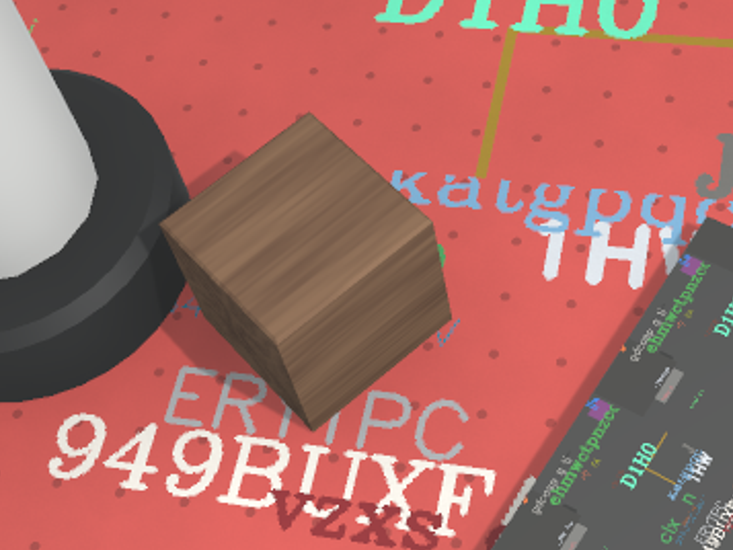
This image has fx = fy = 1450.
Input: Distance from the block @ (311,267) to pixel (419,245)? Measure in mm.
Output: 29 millimetres.
Input: Depth to the block @ (311,267), please. Measure in mm.
Output: 362 millimetres.
Input: What's the camera depth reading for pixel (33,288)? Measure in mm.
Output: 391 millimetres.
Input: Estimate the camera's range to pixel (419,245). Measure in mm.
Output: 368 millimetres.
Input: how far away is pixel (703,323) from pixel (276,216)
Measure in mm.
Output: 117 millimetres.
Input: Give me the depth of pixel (17,261). Measure in mm.
Output: 390 millimetres.
Input: Can you estimate how far pixel (17,261) is from pixel (33,288)? Measure in mm.
Output: 8 millimetres.
Input: Depth of pixel (703,323) from the viewer? Measure in mm.
Output: 384 millimetres.
